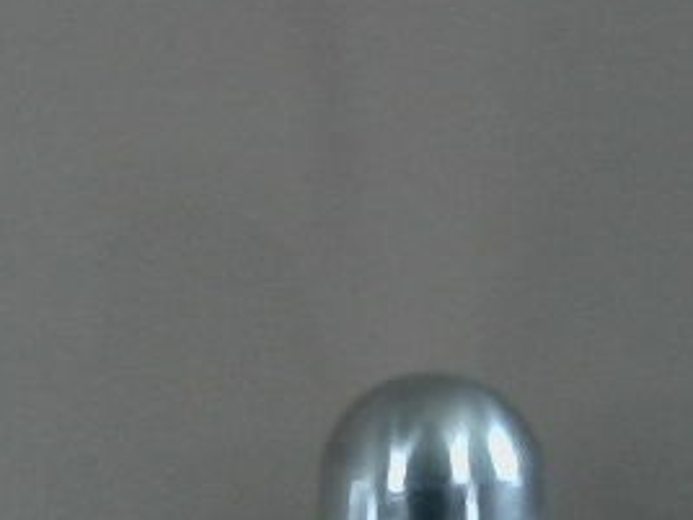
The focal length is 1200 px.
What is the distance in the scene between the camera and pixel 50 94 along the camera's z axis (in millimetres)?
164

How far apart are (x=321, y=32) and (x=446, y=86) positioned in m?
0.019

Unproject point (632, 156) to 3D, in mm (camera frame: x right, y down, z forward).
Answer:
(40, -14, 166)

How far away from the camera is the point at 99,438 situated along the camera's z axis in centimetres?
17.1

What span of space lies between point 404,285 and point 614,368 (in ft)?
0.105

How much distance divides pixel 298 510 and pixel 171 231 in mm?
43

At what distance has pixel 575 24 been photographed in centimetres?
16.3

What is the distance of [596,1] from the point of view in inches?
6.41

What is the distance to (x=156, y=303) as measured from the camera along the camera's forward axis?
0.168m

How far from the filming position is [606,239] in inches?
6.62

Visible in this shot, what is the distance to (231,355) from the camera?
0.556 ft

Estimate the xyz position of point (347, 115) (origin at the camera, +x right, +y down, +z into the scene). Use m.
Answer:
(0.000, -0.020, 0.165)

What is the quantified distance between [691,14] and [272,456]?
85mm

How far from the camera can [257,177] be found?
16.6 centimetres

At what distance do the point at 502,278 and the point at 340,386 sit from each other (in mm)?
28

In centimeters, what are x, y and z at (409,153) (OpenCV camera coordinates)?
(0.9, -1.5, 16.6)

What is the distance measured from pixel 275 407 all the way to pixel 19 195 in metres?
0.046

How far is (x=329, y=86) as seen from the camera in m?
0.164
